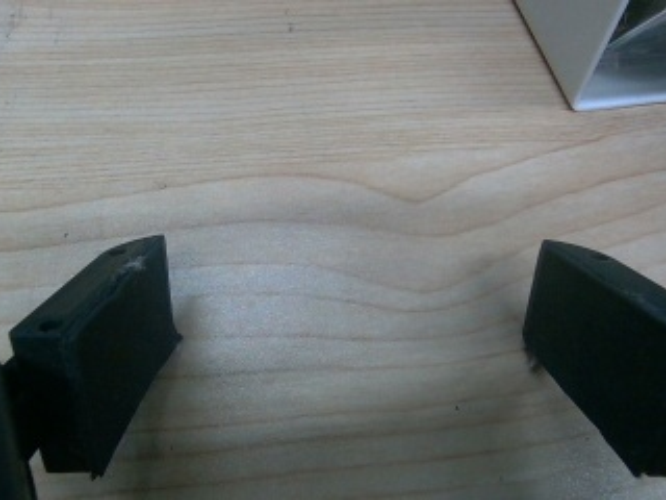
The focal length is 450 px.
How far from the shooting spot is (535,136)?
0.130 m

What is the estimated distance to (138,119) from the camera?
4.97 inches

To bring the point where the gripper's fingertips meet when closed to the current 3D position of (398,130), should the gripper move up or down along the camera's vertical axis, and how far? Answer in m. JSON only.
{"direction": "up", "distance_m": 0.041}

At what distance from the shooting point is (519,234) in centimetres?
11.6

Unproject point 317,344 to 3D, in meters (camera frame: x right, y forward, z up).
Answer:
(-0.004, 0.101, -0.021)

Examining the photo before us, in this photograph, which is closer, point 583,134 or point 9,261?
point 9,261

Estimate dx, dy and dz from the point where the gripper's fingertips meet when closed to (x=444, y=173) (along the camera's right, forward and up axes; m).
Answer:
(0.026, 0.009, 0.028)

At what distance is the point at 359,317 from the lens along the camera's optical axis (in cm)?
10.4

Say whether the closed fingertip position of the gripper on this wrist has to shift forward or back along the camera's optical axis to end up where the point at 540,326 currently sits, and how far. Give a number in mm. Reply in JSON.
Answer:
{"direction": "back", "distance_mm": 26}

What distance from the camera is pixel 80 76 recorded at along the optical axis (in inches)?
5.22

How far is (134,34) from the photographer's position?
0.465 feet

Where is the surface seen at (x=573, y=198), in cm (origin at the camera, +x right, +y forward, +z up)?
(6.3, 12.1, 1.3)

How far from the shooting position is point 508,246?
11.4 cm

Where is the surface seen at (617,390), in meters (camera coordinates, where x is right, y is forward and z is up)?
(0.044, 0.072, -0.022)

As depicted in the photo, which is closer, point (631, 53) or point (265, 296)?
point (265, 296)

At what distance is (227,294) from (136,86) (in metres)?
0.074

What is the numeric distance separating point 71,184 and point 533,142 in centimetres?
12.7

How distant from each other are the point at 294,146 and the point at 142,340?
0.070 metres

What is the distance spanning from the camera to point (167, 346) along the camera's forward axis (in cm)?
9.0

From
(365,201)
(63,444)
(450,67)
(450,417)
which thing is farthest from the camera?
(450,67)

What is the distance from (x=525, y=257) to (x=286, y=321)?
2.38 inches

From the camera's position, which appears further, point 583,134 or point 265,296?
point 583,134

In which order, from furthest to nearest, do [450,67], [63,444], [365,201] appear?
[450,67] → [365,201] → [63,444]

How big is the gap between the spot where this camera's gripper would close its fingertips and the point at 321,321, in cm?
1.5

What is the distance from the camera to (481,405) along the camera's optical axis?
9.7 cm

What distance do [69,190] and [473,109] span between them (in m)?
0.114

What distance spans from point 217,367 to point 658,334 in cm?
7.9
